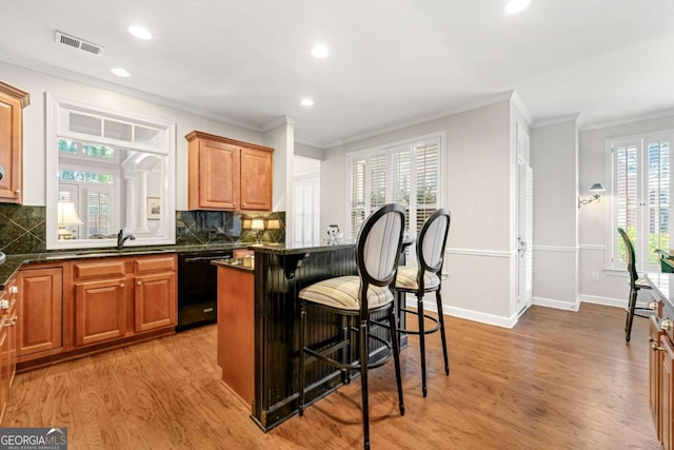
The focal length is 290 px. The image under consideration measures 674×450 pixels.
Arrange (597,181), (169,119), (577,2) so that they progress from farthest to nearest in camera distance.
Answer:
(597,181), (169,119), (577,2)

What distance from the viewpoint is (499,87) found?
3379 mm

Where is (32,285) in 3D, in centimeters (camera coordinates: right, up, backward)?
(-250, -49, -241)

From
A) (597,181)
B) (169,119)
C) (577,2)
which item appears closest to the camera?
(577,2)

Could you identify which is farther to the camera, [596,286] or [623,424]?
[596,286]

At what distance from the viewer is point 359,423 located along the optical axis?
1.81 metres

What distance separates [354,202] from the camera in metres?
5.34

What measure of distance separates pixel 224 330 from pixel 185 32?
7.90ft

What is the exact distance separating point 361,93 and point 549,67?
193 centimetres

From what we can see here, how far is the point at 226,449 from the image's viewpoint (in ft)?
5.24

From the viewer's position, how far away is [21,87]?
2.81 metres

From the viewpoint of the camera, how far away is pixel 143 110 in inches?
140

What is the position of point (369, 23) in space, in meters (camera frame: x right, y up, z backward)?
(0.25, 1.58, -2.31)

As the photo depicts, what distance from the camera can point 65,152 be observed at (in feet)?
10.4

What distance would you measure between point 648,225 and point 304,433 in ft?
17.5

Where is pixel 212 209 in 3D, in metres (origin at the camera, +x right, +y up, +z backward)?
(-1.69, 0.21, -3.97)

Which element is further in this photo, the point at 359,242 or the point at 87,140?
the point at 87,140

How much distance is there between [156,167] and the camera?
12.6 ft

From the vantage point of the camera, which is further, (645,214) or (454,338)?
(645,214)

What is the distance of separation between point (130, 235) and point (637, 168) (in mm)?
6805

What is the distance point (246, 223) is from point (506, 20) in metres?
3.95

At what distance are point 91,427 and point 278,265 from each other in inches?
57.8

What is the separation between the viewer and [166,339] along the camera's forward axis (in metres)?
3.13
